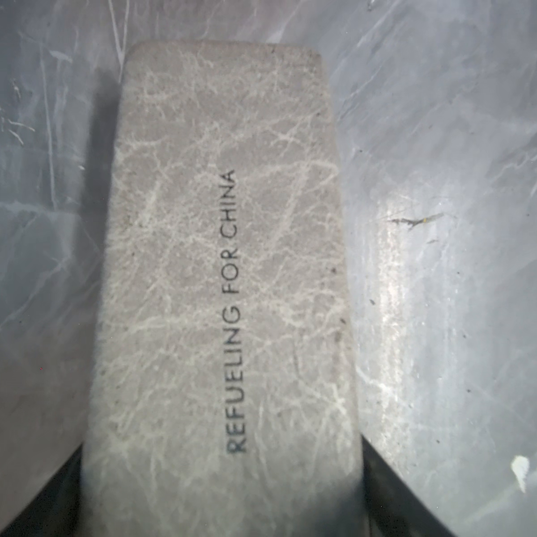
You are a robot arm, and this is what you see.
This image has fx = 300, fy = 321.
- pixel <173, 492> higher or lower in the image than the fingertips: lower
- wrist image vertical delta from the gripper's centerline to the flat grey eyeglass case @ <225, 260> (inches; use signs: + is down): -2.0
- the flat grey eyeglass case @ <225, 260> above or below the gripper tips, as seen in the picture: above
